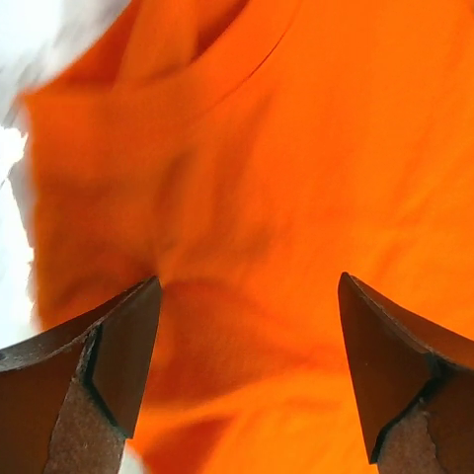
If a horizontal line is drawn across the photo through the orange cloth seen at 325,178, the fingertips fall below it.
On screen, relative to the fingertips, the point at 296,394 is lower.
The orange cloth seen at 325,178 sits 2.3in from the gripper's fingertips.
